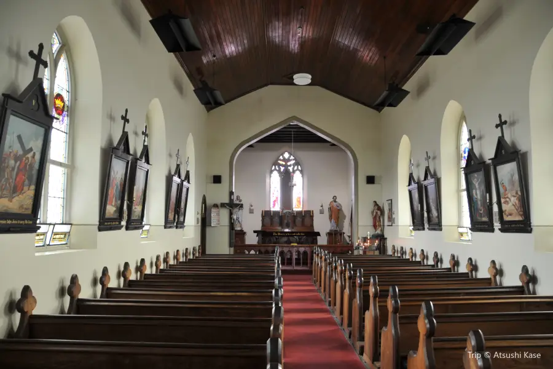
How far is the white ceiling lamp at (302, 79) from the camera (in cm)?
1031.2
